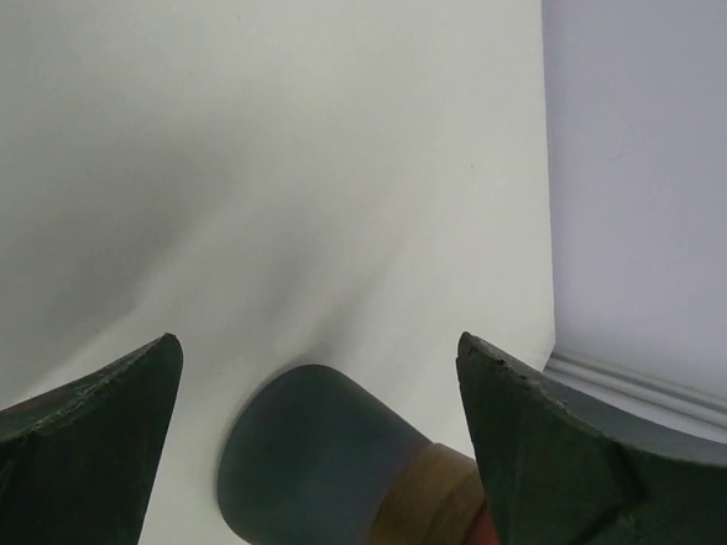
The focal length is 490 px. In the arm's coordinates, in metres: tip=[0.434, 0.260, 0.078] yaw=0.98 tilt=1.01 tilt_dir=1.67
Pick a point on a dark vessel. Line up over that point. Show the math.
Dark vessel: at (319, 473)
Spot straight below the gripper: (205, 303)
Error right in the picture ≈ 0.019 m
Error up in the picture ≈ -0.068 m
Picture right, in the arm's axes = (cos(yaw), sin(yaw)) = (cos(0.98), sin(0.98)) = (0.557, 0.830)
Picture up, in the arm's axes = (-sin(yaw), cos(yaw)) = (-0.830, 0.557)
Move = error right · picture right + error up · picture up = 0.019 · (0.557, 0.830) + (-0.068) · (-0.830, 0.557) = (0.067, -0.022) m
Target = tip + move = (0.434, 0.260) + (0.067, -0.022) = (0.501, 0.238) m
Distance to move = √(0.067² + (-0.022)²) = 0.071 m
Already lined up (within 0.02 m)? 0.071 ≥ 0.02, so no
